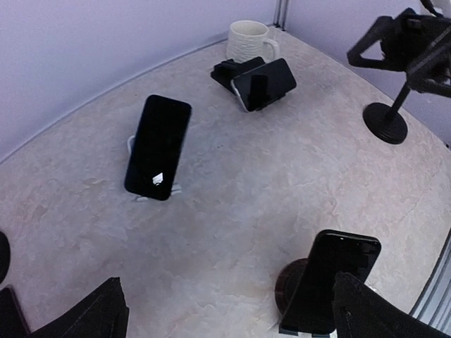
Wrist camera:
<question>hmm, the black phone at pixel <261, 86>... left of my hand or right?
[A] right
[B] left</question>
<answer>[A]</answer>
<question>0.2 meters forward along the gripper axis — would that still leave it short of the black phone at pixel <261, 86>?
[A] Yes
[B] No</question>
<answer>[A]</answer>
